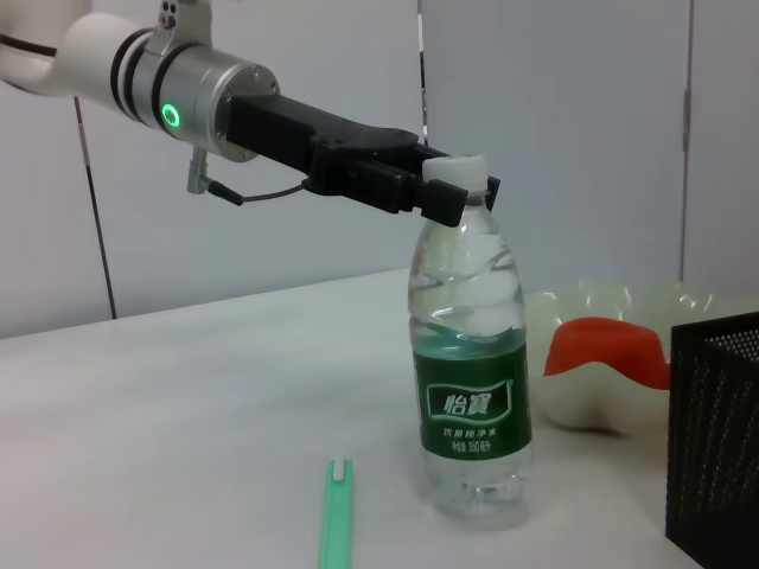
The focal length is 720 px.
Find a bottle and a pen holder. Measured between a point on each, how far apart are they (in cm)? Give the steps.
Bottle: pixel (465, 289), depth ≈ 33.7 cm
Pen holder: pixel (713, 477), depth ≈ 32.1 cm
Difference across the image ≈ 13.6 cm
Depth difference = 33.7 − 32.1 = 1.6 cm
Distance = √(difference across the image² + depth difference²) = √(13.6² + 1.6²) = 13.7 cm
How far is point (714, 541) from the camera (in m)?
0.33
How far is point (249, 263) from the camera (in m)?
0.87
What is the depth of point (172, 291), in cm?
84.5
